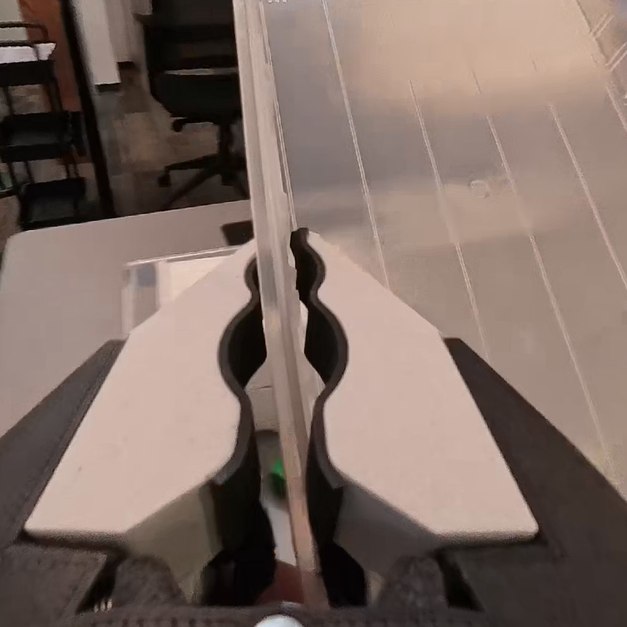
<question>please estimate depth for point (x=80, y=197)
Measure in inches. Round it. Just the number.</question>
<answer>87</answer>
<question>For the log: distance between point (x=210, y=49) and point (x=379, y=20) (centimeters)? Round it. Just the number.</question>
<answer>215</answer>
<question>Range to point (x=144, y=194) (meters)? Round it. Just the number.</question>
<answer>2.42</answer>
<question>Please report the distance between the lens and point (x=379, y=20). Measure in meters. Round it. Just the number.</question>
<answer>0.27</answer>
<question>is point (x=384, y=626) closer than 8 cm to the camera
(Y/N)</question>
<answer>Y</answer>
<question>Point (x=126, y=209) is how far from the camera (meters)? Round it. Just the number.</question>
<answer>2.30</answer>
